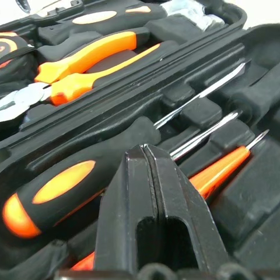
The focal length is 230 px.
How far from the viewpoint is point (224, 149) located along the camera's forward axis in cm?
11.7

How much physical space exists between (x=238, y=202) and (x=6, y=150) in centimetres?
11.2

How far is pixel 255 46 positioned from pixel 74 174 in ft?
0.55

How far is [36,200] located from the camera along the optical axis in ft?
0.32

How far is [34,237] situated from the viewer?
0.10 meters

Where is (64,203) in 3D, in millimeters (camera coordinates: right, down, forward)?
(-33, 28, 99)

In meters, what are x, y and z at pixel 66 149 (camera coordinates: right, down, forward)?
(-0.038, 0.005, 0.119)

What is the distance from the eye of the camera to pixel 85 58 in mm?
167

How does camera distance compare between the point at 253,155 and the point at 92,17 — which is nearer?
the point at 253,155

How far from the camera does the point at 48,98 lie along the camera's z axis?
14.1cm

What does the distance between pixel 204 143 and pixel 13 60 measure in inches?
5.65

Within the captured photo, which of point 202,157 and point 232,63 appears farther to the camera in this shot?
point 232,63

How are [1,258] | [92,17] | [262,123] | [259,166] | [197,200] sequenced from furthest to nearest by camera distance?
[92,17], [262,123], [259,166], [1,258], [197,200]

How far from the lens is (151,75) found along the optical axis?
0.15 meters

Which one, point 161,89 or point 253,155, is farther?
point 161,89

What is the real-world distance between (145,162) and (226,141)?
60mm

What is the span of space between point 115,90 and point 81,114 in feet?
0.08

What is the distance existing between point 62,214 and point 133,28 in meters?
0.17

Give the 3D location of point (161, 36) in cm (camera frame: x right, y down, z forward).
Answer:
(1.7, -8.5, 19.1)

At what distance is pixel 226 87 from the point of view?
15.7 centimetres

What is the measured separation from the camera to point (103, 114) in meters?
0.13

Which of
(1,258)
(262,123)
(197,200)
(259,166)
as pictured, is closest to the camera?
(197,200)

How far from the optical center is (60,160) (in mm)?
119
